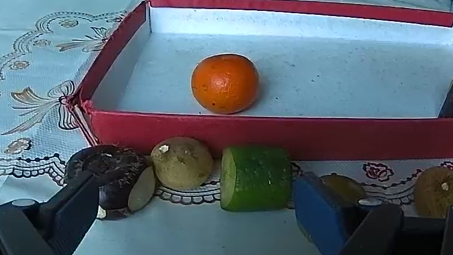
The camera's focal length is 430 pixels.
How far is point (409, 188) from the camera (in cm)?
21.3
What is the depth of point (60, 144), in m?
0.251
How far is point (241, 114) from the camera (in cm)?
28.3
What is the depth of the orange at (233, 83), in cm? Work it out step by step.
True size ≈ 4.3 cm
Edge pixels: (191, 83), (258, 83)
Size in pixels = 258 − 191 = 67 px
Distance = focal length × true size ÷ size in pixels = 430 × 4.3 ÷ 67 = 27.6 cm
